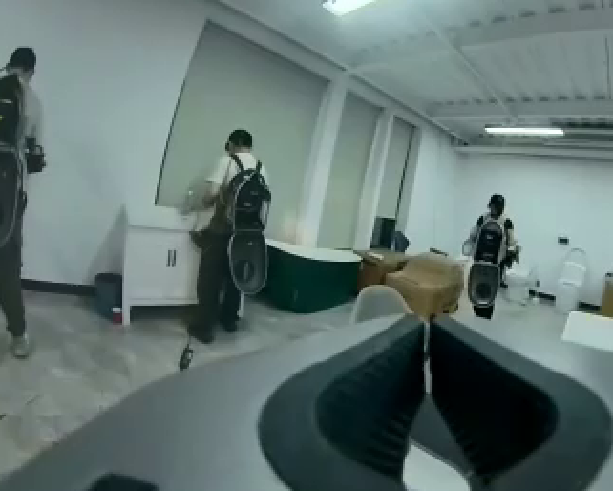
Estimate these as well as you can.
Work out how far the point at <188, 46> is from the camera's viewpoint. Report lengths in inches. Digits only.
92.2
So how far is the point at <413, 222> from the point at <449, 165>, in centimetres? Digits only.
125.0
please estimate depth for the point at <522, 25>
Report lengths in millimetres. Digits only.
1336
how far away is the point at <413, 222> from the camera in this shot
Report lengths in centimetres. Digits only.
436.9
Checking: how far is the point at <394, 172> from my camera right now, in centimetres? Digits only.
421.4
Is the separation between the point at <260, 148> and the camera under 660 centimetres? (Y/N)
Y
